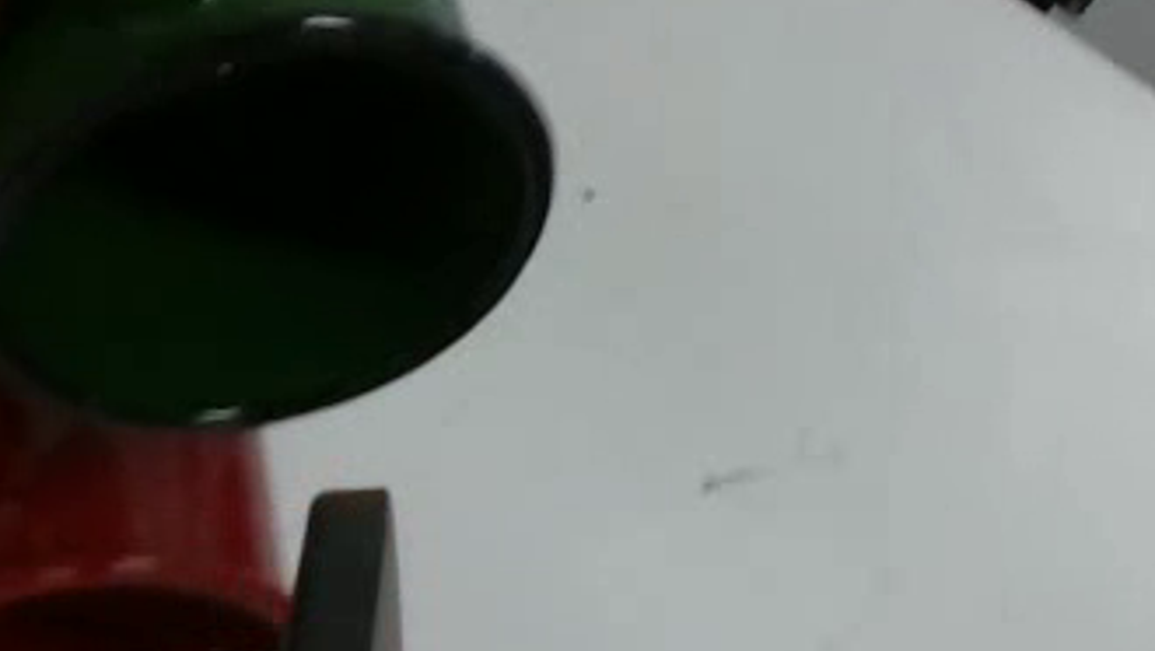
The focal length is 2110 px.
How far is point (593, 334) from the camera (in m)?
0.608
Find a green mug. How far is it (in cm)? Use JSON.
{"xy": [267, 183], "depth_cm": 35.0}
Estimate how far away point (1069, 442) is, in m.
0.655
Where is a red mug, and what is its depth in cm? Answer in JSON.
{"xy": [33, 568], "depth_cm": 36.8}
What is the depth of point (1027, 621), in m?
0.610
